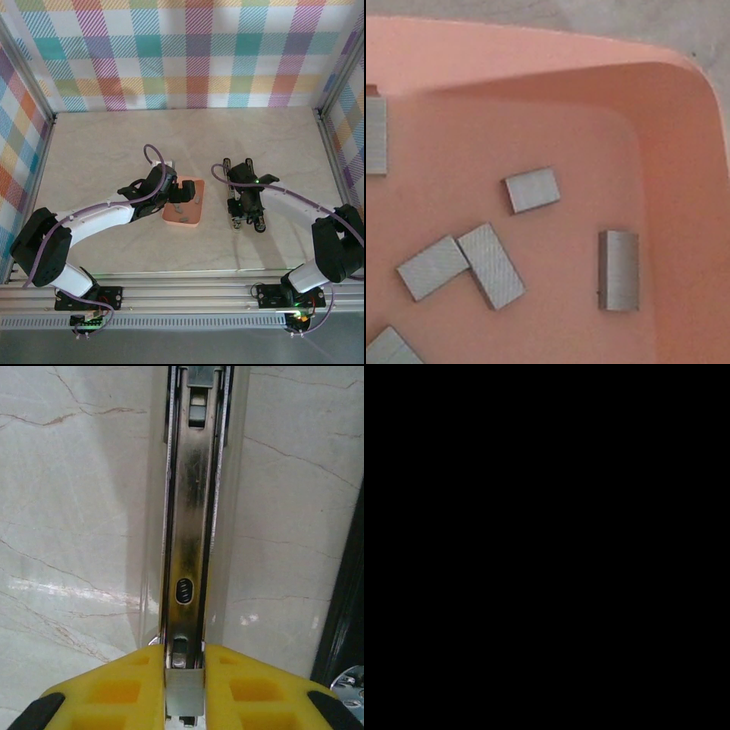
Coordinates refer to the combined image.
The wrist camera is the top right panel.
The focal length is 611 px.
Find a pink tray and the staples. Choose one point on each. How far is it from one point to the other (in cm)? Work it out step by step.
Pink tray: pixel (504, 62), depth ≈ 19.4 cm
Staples: pixel (489, 264), depth ≈ 19.4 cm
Gap across the image ≈ 6.4 cm
Depth gap = 19.4 − 19.4 = 0.0 cm
Total distance = √(gap across the image² + depth gap²) = √(6.4² + 0.0²) = 6.4 cm
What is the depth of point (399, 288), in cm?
18.9
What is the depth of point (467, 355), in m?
0.190
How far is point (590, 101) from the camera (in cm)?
22.5
